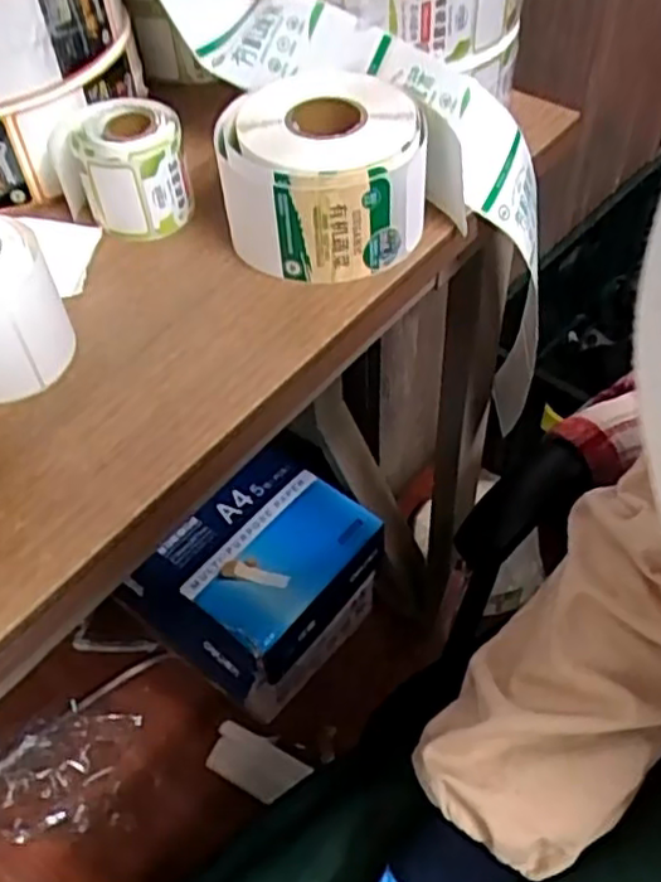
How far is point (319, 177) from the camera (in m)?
0.445
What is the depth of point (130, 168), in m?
0.468
